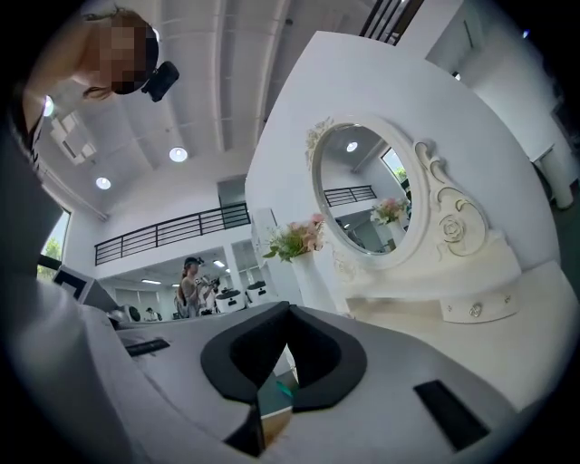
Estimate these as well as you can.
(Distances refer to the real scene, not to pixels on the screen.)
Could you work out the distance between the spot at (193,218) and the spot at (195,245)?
91.2 centimeters
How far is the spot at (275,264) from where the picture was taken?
146.5 centimeters
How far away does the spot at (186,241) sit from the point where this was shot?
327.8 centimeters
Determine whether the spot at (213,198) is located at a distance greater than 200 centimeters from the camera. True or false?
True
